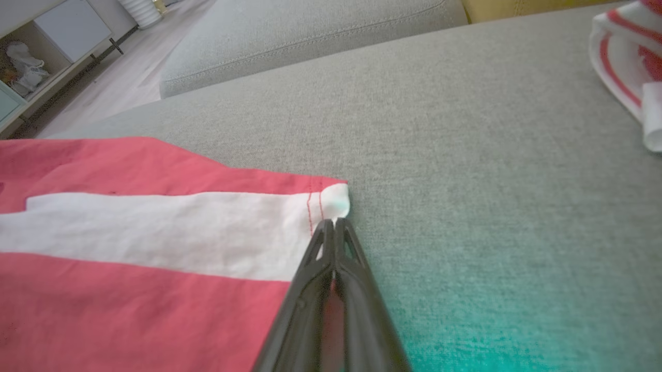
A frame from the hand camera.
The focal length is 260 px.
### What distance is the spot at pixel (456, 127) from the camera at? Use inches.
That's 5.1 in.

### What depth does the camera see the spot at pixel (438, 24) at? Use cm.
Roughly 35.2 cm from the viewpoint.

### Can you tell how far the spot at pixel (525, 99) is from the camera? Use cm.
Approximately 12.9 cm.

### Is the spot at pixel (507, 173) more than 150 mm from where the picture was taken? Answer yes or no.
No.

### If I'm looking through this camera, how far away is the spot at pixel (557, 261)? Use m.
About 0.084 m.

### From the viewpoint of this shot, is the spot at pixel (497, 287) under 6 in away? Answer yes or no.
Yes.

